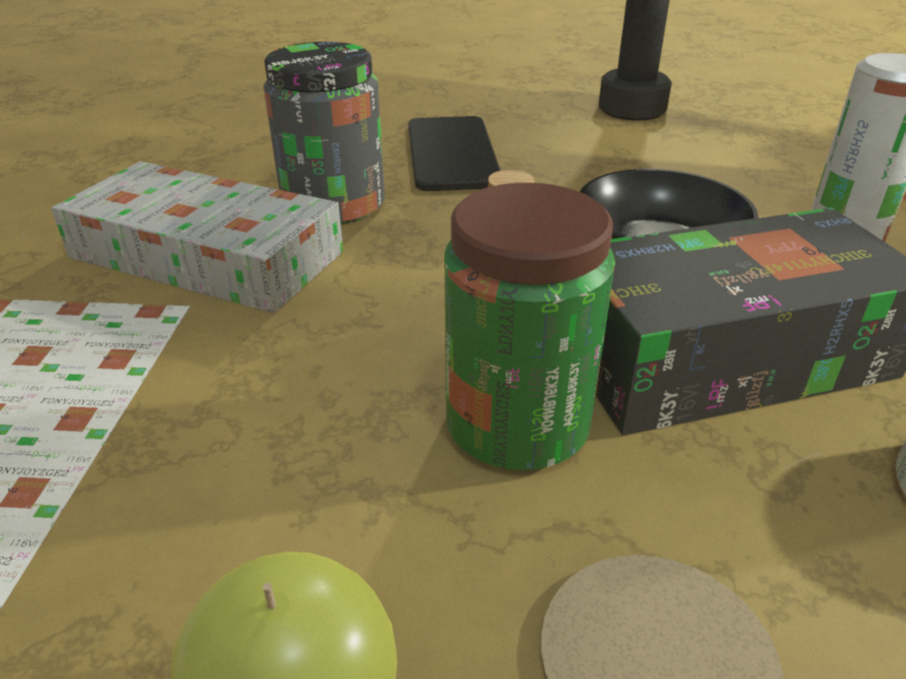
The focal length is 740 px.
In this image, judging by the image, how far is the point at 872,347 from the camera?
40.4cm

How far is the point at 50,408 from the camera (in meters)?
0.41

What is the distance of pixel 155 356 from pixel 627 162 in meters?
0.44

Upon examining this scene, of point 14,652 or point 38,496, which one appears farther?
point 38,496

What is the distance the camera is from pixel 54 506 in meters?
0.35

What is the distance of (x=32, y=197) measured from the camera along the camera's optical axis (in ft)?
2.04

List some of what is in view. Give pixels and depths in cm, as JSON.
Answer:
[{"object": "jar", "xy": [326, 125], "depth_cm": 52.7}]

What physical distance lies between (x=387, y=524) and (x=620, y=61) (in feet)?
1.91

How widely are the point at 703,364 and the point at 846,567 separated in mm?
110

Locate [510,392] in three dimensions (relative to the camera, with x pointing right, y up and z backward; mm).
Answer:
(26, -24, -336)

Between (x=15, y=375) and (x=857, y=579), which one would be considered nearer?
(x=857, y=579)

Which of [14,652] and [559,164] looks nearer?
[14,652]

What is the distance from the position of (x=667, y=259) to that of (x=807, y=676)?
21.4 centimetres

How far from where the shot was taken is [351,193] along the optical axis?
563mm

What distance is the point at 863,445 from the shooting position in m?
0.39

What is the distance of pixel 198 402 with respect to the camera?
1.357 ft

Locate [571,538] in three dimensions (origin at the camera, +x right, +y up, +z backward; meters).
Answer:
(0.054, -0.091, -0.338)

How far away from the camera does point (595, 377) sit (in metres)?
0.35
